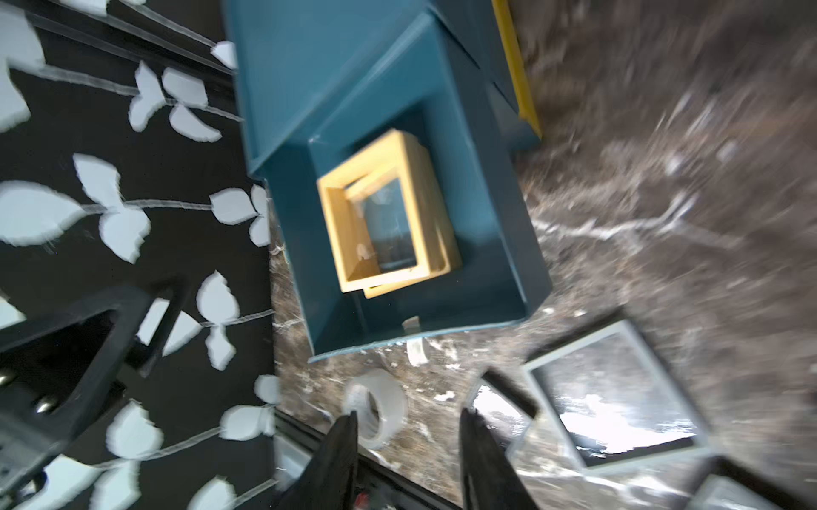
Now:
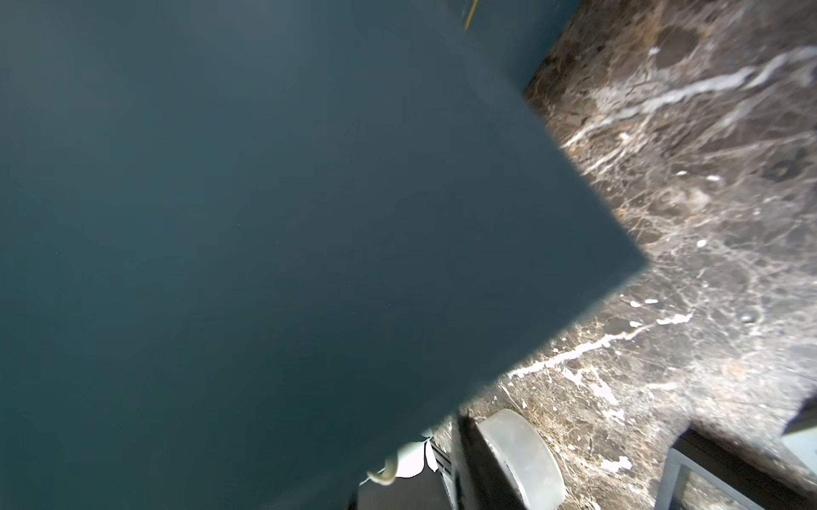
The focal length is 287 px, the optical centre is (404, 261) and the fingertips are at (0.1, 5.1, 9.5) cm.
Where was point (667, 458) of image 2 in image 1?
[476, 383]
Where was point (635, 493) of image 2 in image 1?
[450, 412]
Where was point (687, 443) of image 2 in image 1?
[485, 376]
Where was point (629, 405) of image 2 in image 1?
[462, 361]
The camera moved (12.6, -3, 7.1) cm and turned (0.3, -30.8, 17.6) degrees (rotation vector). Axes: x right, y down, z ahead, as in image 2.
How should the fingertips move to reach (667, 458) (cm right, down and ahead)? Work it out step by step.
Match in image 1: (476, 383)
Lens distortion: small
Without the rotation = (476, 383) rotated by (-0.3, 30.8, -17.6) degrees = (746, 367)
Parallax in y = 367 - 458 = -91 px
Pixels from centre = 367 - 261 = 106 px
Depth = (focal length * move down - pixels from centre * move ahead) / parallax = (287 * (-3) - 106 * 7.1) / (-91) = (-861 - 752.6) / (-91) = -1613.6 / (-91) = 17.7 cm
Right of the camera: about 16.3 cm
Down from the camera: about 11.3 cm
From the fingertips = (right, down, depth) - fingertips = (16.3, 11.3, 17.7) - (0.1, 5.1, 9.5) = (16.2, 6.2, 8.2) cm
Between the fingers? no
